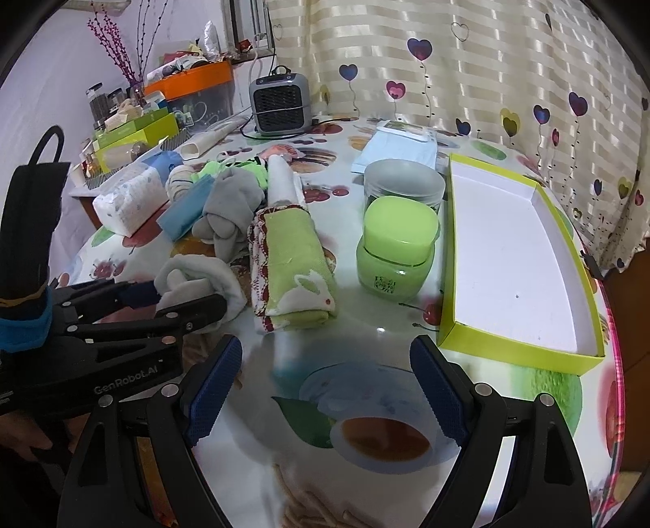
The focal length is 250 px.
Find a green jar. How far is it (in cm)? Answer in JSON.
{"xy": [396, 248], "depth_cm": 14.3}
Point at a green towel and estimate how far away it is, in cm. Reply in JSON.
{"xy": [294, 286], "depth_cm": 15.6}
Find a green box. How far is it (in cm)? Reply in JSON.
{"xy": [132, 127], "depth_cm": 42.0}
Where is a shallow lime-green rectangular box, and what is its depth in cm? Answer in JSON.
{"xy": [520, 303], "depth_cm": 16.4}
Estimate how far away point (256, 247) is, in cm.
17.7
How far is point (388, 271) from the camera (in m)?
0.16
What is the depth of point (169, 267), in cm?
15.3
